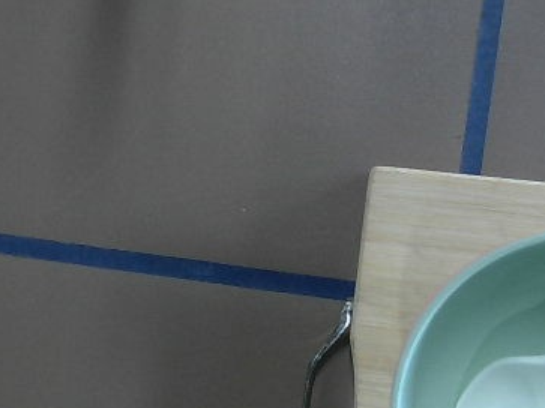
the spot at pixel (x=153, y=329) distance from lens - 345 millimeters
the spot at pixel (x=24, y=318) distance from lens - 356 millimeters
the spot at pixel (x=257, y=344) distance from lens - 335 millimeters
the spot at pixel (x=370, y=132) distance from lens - 334 millimeters
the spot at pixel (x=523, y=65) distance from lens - 323 millimeters
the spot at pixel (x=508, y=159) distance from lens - 321 millimeters
